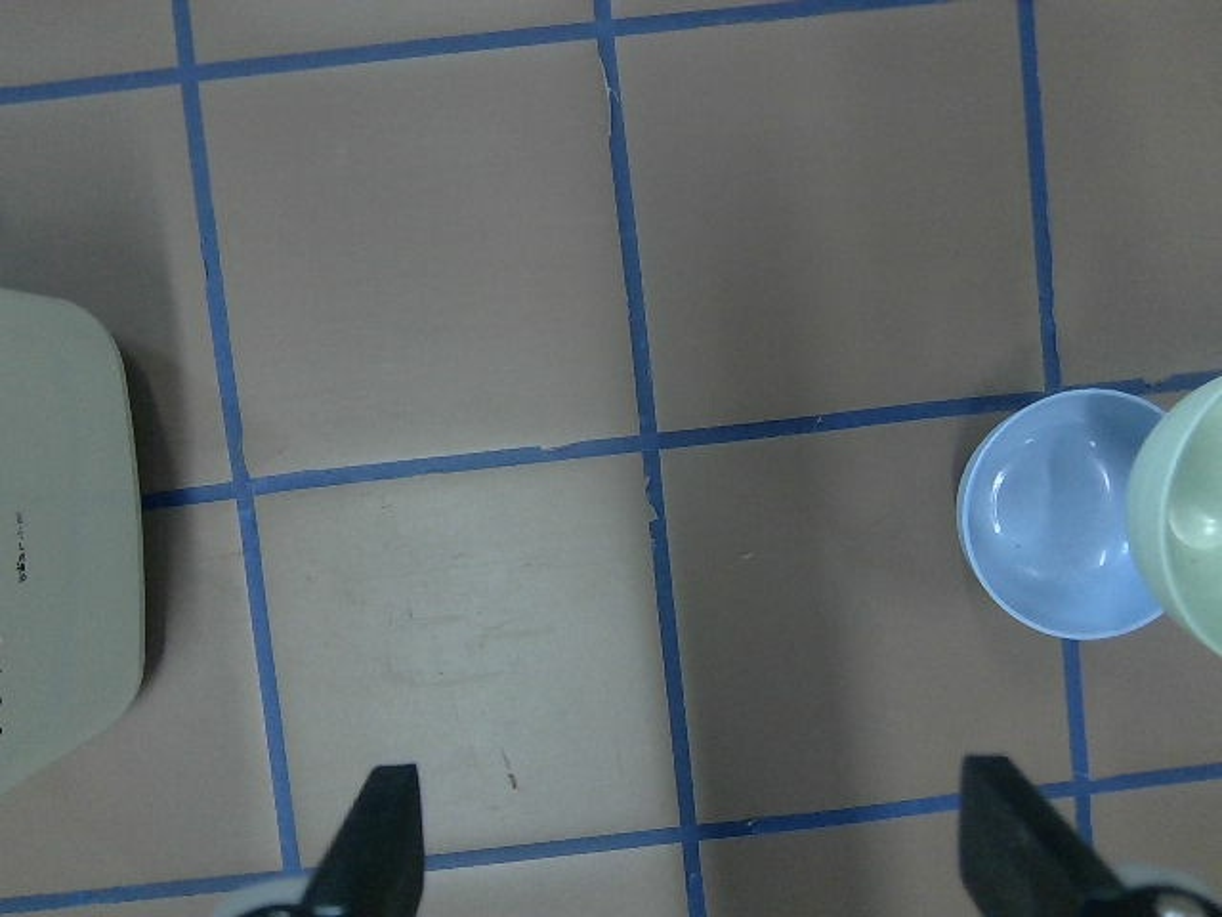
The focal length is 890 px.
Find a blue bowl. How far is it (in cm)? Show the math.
Pixel: (1045, 482)
Edges: (1058, 636), (1061, 394)
Apparent span = √((1061 − 1058)² + (636 − 394)²) = 242 px
Physical span ≈ 13.6 cm
Distance from the camera = focal length × physical span / apparent span = 890 × 13.6 / 242 = 50.0 cm
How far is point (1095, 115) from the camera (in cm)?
50.5
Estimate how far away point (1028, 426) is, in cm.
51.3
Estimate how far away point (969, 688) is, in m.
0.545
